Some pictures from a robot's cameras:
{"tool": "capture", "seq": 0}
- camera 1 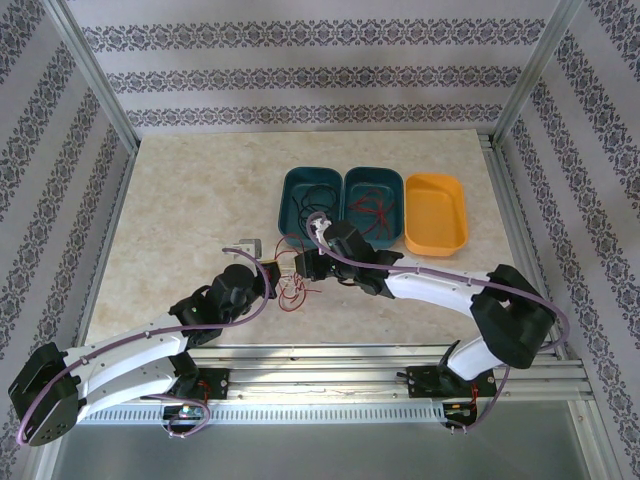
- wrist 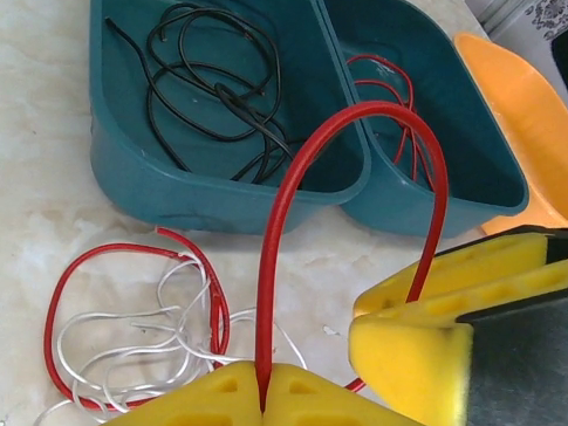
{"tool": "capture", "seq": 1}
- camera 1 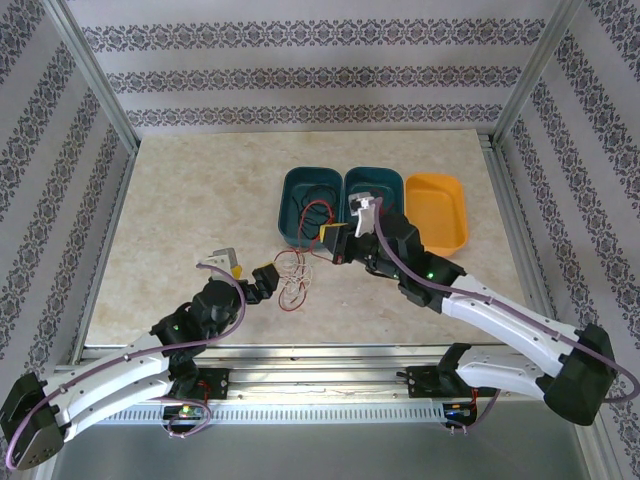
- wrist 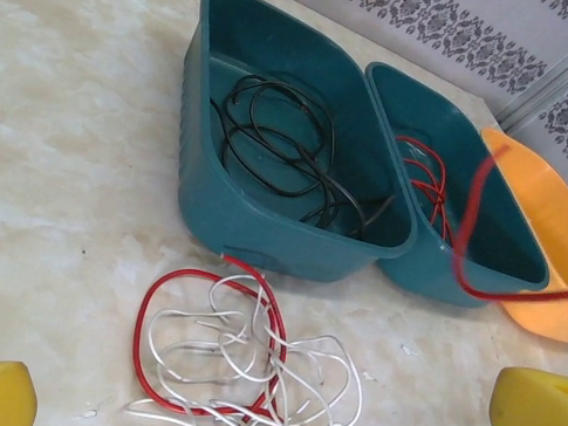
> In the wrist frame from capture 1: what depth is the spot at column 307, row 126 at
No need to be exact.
It's 44 cm away.
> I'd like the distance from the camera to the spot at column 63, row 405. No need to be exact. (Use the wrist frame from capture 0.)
I'd estimate 19 cm.
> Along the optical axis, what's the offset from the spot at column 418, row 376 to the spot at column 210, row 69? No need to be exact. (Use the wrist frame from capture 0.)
The spot at column 210, row 69 sits 24 cm further back.
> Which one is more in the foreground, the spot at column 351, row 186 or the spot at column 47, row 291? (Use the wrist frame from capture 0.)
The spot at column 47, row 291, by the look of it.
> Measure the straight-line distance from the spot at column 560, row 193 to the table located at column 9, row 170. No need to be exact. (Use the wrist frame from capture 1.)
Straight line: 60 cm.
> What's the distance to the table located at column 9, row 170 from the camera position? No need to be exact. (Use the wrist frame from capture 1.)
It's 24 cm away.
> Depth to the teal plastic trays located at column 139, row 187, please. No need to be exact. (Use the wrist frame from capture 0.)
22 cm, roughly.
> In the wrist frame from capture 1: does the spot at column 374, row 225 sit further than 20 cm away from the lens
yes
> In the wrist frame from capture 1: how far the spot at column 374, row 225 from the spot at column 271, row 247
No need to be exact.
It's about 11 cm.
